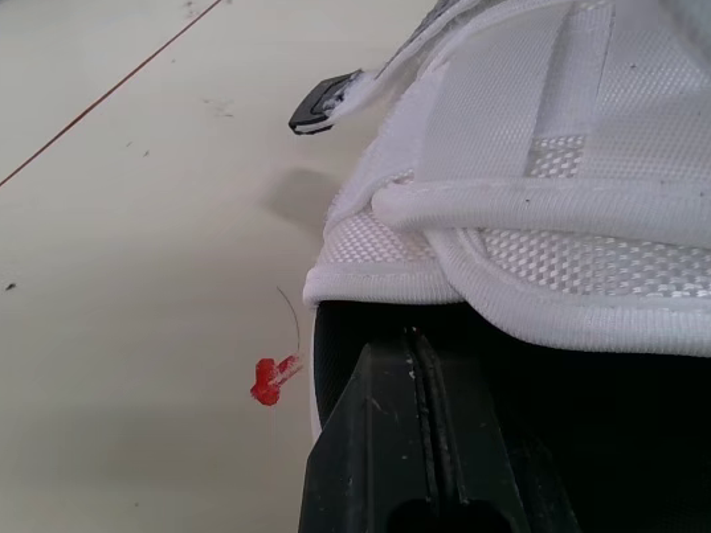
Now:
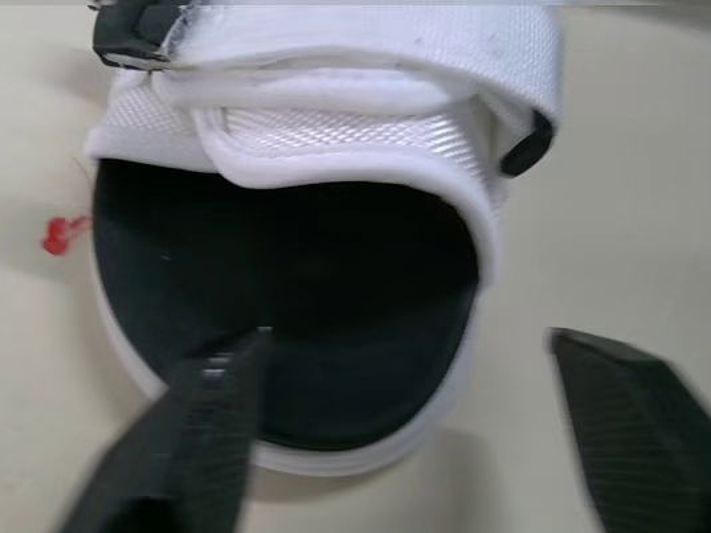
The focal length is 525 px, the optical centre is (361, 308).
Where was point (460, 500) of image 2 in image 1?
out of view
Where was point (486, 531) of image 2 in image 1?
out of view
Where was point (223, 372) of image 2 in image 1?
on the gripper
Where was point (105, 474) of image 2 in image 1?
on the gripper
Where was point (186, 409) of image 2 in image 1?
on the gripper
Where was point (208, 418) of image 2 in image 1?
on the gripper
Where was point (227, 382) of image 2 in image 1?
on the gripper
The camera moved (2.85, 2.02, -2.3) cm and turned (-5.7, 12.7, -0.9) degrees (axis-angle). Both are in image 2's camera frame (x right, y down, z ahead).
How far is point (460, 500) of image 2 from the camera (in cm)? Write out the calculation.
In image 1: out of view, so can't triangulate
Depth ≈ 10.9 cm
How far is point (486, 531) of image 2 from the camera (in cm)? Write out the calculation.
In image 1: out of view, so can't triangulate
Depth ≈ 10.6 cm
